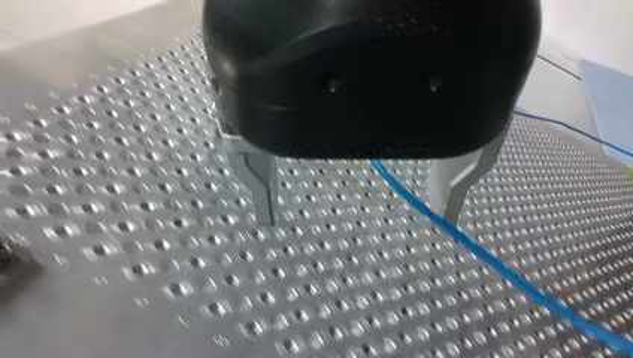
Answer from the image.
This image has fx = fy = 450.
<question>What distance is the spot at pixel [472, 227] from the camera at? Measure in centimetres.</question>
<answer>approximately 38.8 cm</answer>
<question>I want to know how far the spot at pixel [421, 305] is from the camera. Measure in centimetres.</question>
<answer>approximately 28.5 cm</answer>
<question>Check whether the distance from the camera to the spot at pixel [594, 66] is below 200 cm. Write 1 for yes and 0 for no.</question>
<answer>1</answer>
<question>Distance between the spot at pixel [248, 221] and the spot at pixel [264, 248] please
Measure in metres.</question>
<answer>approximately 0.024 m</answer>
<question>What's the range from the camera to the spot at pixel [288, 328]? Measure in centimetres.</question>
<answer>approximately 22.9 cm</answer>
